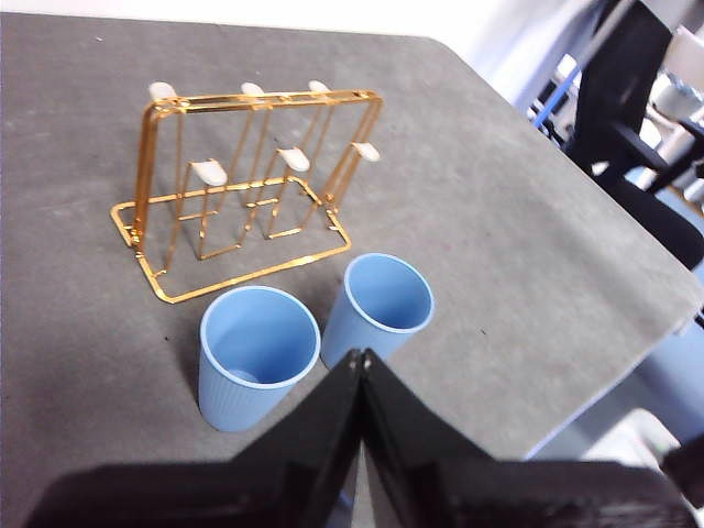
Forward distance along the gripper's pointing direction, fingertips to the ribbed blue plastic cup at pixel (260, 336)?
Answer: roughly 24.7 centimeters
How far do I need to slide sideways to line up with the ribbed blue plastic cup at pixel (260, 336)?
Answer: left 8.2 centimeters
